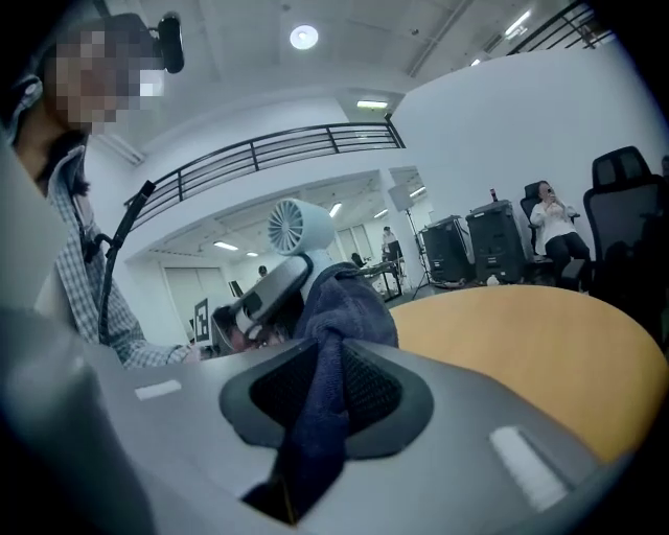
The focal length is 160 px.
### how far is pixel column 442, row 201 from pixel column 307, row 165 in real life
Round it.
~220 cm

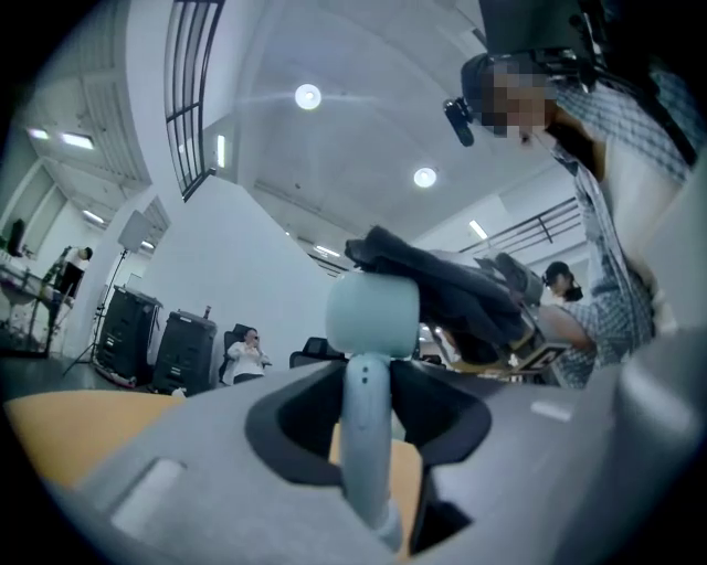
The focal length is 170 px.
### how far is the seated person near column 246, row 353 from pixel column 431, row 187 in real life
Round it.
~510 cm

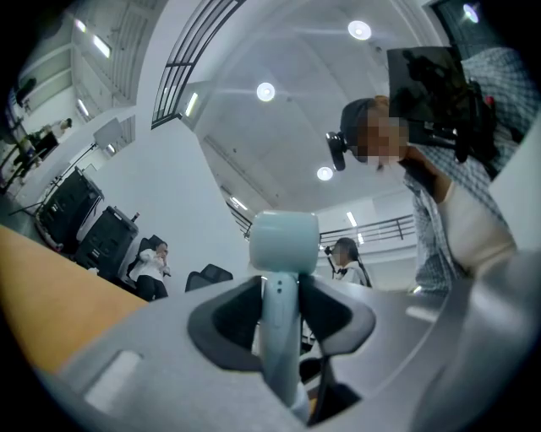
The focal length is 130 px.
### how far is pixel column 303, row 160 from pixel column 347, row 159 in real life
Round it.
~146 cm

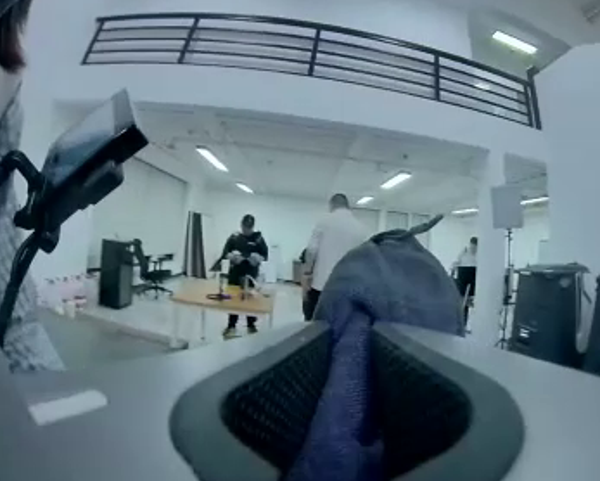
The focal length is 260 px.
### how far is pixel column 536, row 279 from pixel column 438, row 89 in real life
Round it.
~210 cm

